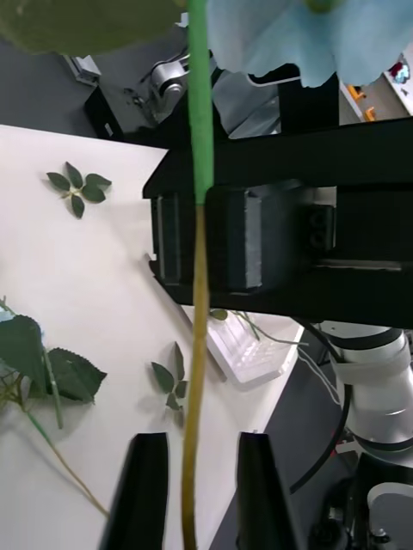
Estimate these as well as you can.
camera depth of point 344,520 ... 1893 mm.
point 29,341 depth value ... 340 mm.
camera-to-point 94,185 distance ... 654 mm.
